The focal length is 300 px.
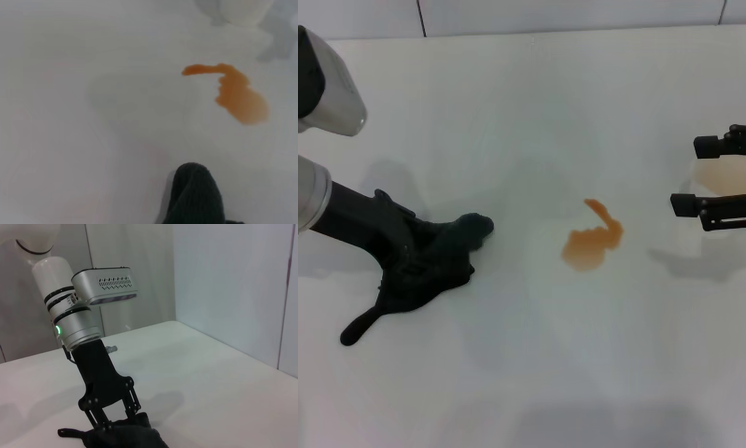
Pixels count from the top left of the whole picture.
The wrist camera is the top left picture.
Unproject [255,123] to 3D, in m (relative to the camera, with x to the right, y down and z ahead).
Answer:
(0.097, 0.011, 0.275)

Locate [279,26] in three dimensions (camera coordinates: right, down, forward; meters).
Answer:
(0.158, -0.103, 0.368)

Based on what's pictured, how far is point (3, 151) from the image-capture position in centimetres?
22.4

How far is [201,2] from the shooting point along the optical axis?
373mm

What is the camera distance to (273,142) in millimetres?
266

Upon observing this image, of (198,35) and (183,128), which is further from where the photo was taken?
(198,35)

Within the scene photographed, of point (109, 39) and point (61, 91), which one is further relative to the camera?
point (109, 39)

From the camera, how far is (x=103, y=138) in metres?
0.24

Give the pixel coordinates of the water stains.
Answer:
[236,94]

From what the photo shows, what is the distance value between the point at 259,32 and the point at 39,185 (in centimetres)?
29.2

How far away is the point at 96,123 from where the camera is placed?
0.25 m

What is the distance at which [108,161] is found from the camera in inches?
9.09

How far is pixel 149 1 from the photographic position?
1.179 feet

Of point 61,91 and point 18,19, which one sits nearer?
point 61,91

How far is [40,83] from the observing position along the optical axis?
10.46 inches

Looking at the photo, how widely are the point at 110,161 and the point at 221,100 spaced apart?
0.12 m

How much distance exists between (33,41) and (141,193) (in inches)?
7.28

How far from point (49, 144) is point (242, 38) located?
0.24m
